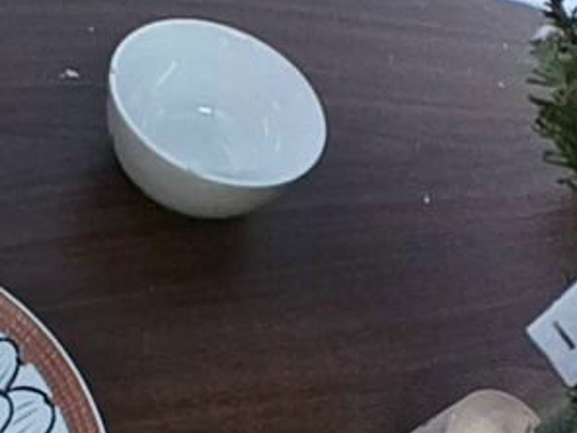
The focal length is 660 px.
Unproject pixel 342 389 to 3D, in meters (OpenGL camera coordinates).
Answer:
(0.029, -0.090, -0.334)

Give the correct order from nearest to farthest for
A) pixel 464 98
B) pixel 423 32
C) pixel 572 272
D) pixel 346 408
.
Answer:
pixel 346 408
pixel 572 272
pixel 464 98
pixel 423 32

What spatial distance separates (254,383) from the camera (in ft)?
1.031

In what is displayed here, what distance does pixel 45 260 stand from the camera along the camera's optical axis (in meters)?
0.302

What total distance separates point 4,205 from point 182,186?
0.094 meters

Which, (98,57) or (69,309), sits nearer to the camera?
(69,309)

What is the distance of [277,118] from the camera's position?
1.193 feet

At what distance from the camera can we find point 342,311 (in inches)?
14.35

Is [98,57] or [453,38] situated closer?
[98,57]

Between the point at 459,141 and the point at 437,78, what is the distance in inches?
2.92

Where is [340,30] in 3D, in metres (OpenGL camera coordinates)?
(0.044, 0.156, -0.537)

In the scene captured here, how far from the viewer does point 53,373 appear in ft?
0.789

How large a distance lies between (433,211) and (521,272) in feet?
0.267

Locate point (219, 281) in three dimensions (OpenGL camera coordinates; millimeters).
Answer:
(-36, -34, -339)

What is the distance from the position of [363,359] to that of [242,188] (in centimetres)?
12.1

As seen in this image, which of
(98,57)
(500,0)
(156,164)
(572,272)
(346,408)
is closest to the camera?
(156,164)

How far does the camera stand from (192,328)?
0.317 meters

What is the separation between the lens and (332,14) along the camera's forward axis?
1.792 ft

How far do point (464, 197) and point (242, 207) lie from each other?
21.6cm

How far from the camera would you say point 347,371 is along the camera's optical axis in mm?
342

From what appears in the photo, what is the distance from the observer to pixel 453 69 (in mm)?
583

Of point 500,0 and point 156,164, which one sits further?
point 500,0

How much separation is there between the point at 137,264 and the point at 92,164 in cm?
6.5
